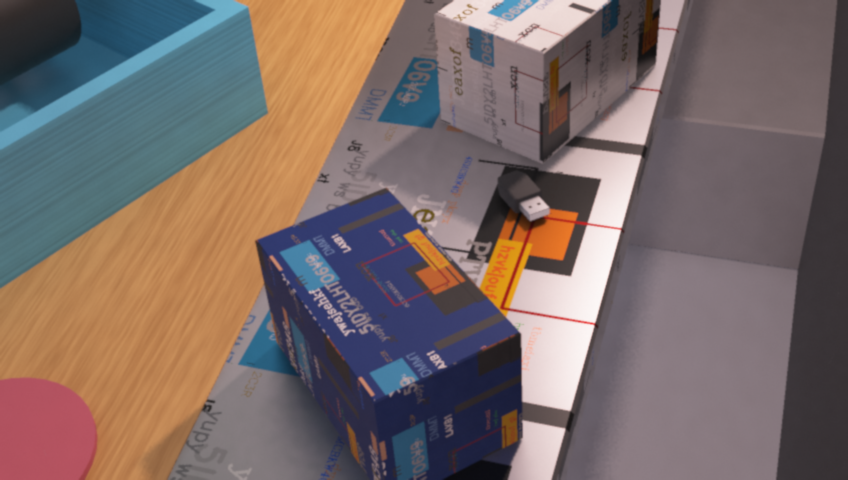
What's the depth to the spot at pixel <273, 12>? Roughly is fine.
812 mm
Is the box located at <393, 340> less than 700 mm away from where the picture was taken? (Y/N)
Y
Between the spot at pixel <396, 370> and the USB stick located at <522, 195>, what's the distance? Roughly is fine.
196 mm
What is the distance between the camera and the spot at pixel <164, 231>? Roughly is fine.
638 mm
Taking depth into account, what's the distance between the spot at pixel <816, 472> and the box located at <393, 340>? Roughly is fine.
580 mm
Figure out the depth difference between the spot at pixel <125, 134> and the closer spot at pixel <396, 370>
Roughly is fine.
177 mm
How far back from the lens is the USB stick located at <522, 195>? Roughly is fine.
627 mm
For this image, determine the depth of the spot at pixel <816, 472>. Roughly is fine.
928 mm
